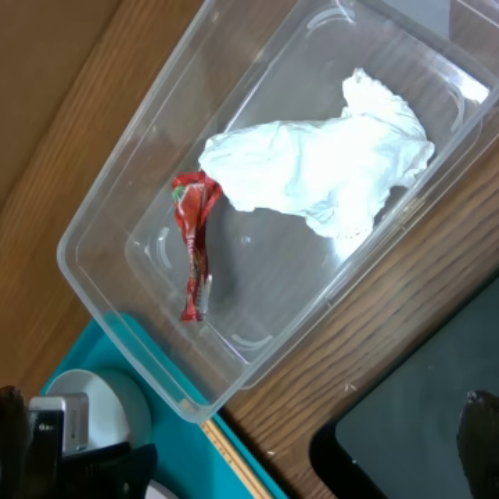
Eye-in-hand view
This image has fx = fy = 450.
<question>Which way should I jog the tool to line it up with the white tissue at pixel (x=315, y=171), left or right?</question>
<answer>Right for the white tissue at pixel (x=315, y=171).</answer>
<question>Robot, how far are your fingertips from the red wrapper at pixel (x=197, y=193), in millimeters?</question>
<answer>Looks like 315 millimeters.</answer>
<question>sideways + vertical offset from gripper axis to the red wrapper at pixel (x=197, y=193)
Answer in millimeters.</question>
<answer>It's 41 millimeters left and 50 millimeters down in the gripper's frame.</answer>
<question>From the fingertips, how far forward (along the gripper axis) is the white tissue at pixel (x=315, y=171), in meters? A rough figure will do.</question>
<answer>Approx. 0.26 meters.</answer>
